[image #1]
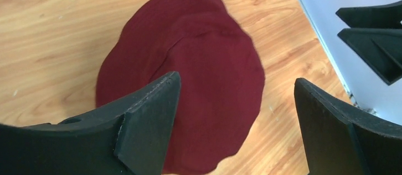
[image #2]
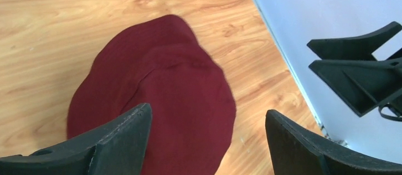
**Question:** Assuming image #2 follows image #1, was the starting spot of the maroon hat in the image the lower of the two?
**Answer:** no

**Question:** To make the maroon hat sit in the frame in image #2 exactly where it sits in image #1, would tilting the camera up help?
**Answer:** no

